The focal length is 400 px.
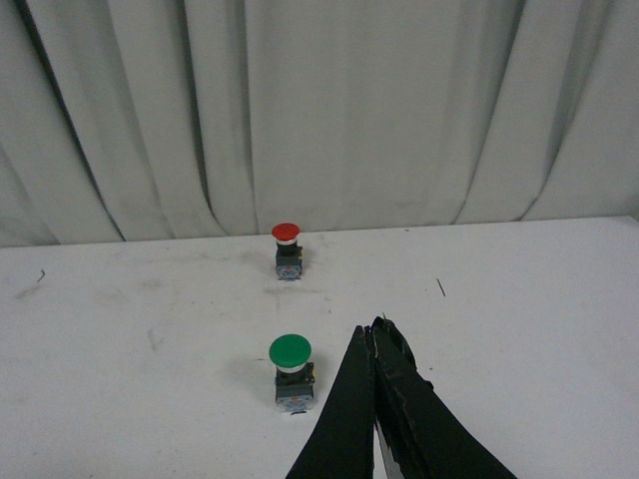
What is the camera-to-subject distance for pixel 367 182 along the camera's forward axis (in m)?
0.643

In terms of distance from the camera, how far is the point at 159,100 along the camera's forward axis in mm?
531

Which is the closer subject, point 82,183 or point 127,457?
point 127,457

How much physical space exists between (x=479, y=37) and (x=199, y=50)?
1.201ft

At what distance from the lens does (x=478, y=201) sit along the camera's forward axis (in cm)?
67.6

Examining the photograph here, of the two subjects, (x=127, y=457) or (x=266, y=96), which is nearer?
(x=127, y=457)

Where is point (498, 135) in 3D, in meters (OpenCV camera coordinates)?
(0.267, -0.164, 0.592)

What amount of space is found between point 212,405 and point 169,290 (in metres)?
0.221

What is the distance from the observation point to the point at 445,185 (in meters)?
0.654

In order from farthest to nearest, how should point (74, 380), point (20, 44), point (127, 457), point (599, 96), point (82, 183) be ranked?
1. point (82, 183)
2. point (599, 96)
3. point (20, 44)
4. point (74, 380)
5. point (127, 457)

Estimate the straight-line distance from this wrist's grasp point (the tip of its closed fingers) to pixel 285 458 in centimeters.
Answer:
32.4

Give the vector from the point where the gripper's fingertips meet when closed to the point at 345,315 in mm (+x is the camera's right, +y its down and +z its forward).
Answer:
(26, 73, 430)

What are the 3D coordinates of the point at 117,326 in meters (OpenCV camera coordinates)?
(-0.270, 0.110, 0.525)

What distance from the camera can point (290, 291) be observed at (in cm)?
57.3

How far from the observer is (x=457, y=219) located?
70.2 cm

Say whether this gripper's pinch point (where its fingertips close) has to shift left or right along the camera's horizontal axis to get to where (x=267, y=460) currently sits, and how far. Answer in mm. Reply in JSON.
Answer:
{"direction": "left", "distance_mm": 57}

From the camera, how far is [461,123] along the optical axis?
58.8 cm

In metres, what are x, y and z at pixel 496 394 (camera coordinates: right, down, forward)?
(0.188, 0.161, 0.422)

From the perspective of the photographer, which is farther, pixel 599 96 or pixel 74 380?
pixel 599 96

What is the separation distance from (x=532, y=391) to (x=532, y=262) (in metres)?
0.253

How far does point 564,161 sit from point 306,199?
1.367ft

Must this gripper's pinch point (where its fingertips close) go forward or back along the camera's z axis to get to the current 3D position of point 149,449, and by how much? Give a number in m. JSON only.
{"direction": "forward", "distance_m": 0.280}

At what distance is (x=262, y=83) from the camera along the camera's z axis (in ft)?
1.752

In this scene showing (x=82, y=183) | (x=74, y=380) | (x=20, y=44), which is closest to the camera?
(x=74, y=380)

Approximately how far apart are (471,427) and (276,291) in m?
0.303

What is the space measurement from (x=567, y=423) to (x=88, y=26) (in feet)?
2.285

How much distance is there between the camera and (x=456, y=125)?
589 millimetres
